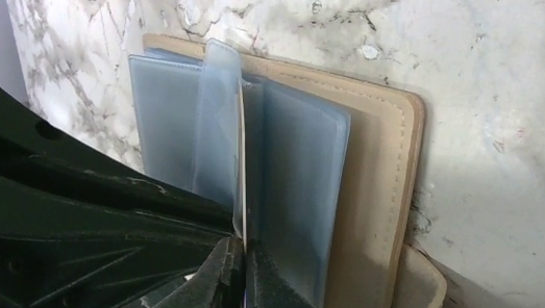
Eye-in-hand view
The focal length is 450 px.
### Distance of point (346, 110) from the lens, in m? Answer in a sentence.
The estimated depth of point (346, 110) from the camera is 0.126 m.

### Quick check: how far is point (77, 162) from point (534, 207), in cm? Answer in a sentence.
The actual distance between point (77, 162) and point (534, 207) is close to 14.0 cm.

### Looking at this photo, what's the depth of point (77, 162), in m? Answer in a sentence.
Looking through the camera, point (77, 162) is about 0.159 m away.

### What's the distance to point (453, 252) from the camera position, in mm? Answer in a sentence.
Point (453, 252) is at a depth of 110 mm.

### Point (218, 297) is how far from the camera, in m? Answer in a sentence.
Point (218, 297) sits 0.091 m from the camera.

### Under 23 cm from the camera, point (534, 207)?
yes

